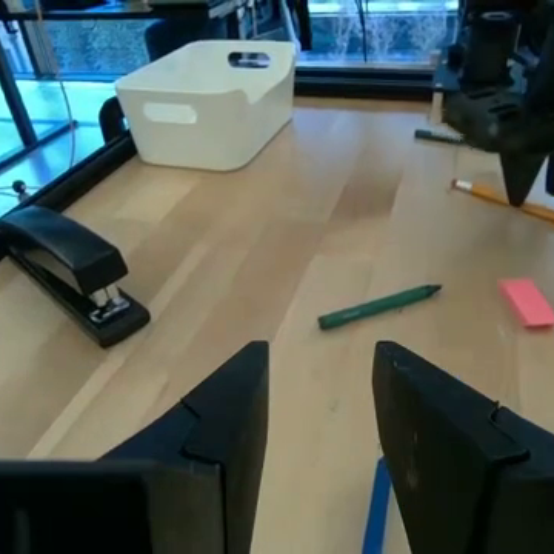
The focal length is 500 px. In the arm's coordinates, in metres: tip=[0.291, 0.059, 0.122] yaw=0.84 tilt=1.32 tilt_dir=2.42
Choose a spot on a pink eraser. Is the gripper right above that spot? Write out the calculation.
Pink eraser: at (530, 305)
Going straight down, the gripper lands: below the picture
Error right in the picture ≈ 0.142 m
Error up in the picture ≈ 0.170 m
Picture right, in the arm's axes = (cos(yaw), sin(yaw)) = (cos(0.84), sin(0.84)) = (0.667, 0.745)
Picture up, in the arm's axes = (-sin(yaw), cos(yaw)) = (-0.745, 0.667)
Move = error right · picture right + error up · picture up = 0.142 · (0.667, 0.745) + 0.170 · (-0.745, 0.667) = (-0.032, 0.219) m
Goal = tip + move = (0.291, 0.059) + (-0.032, 0.219) = (0.259, 0.278) m
Distance to move = √((-0.032)² + 0.219²) = 0.221 m
Lined up (within 0.02 m)? 0.221 ≥ 0.02, so no
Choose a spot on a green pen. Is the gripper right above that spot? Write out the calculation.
Green pen: at (420, 293)
Going straight down, the gripper lands: below the picture
Error right in the picture ≈ 0.077 m
Error up in the picture ≈ 0.187 m
Picture right, in the arm's axes = (cos(yaw), sin(yaw)) = (cos(0.84), sin(0.84)) = (0.667, 0.745)
Picture up, in the arm's axes = (-sin(yaw), cos(yaw)) = (-0.745, 0.667)
Move = error right · picture right + error up · picture up = 0.077 · (0.667, 0.745) + 0.187 · (-0.745, 0.667) = (-0.088, 0.182) m
Goal = tip + move = (0.291, 0.059) + (-0.088, 0.182) = (0.203, 0.241) m
Distance to move = √((-0.088)² + 0.182²) = 0.202 m
Lined up (within 0.02 m)? 0.202 ≥ 0.02, so no
